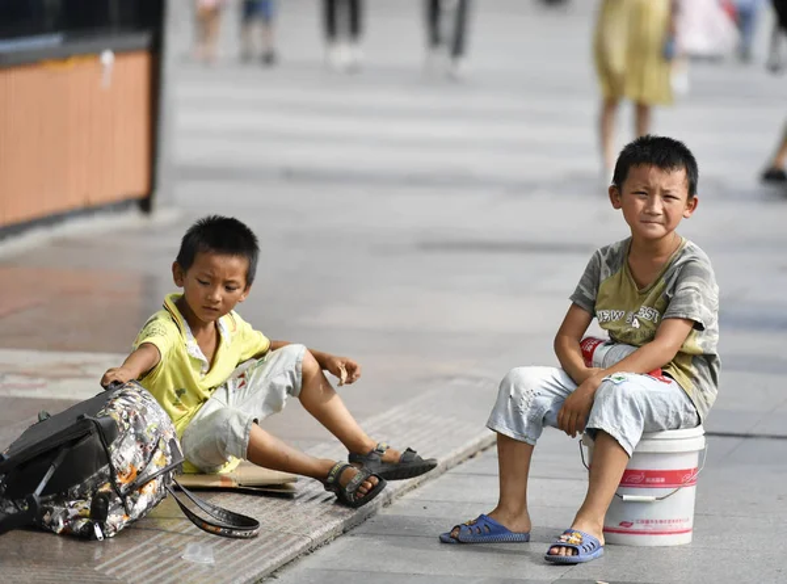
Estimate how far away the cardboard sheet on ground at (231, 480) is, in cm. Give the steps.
Endpoints: (177, 474), (295, 483)
Physical size ~ 36.4 cm
Size in pixels = sqrt((295 - 177)**2 + (483 - 474)**2) = 118 px
Focal length ~ 3450 px
Distance from the camera = focal length * physical size / size in pixels = 3450 * 36.4 / 118 = 1064.2 cm
